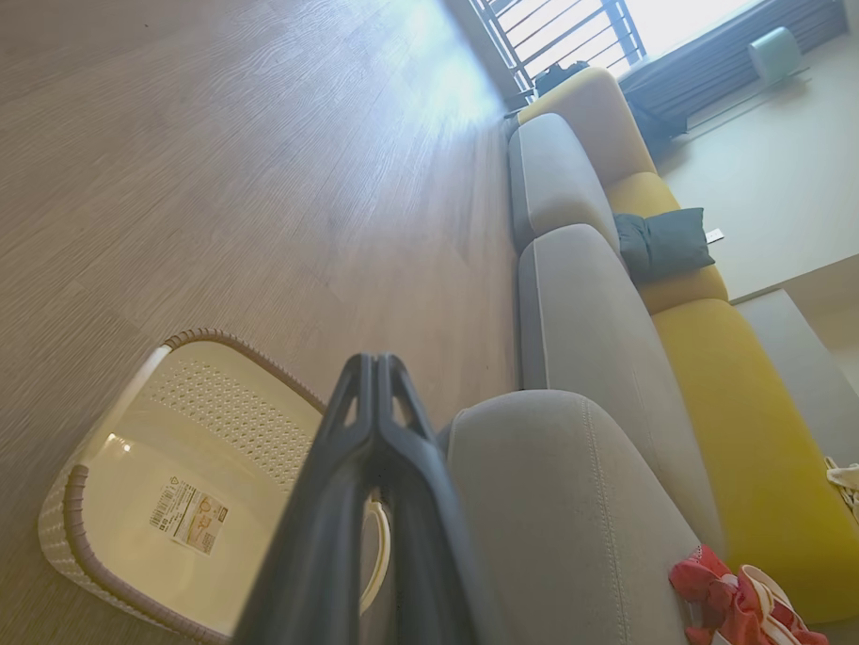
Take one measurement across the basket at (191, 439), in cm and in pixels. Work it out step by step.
Real size ≈ 23.5 cm
Opposite edges: (121, 609), (234, 337)
Size in the image = √((234 − 121)² + (609 − 337)²) = 295 px
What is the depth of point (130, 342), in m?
0.530
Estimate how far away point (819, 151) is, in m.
2.238
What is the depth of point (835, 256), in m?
1.845
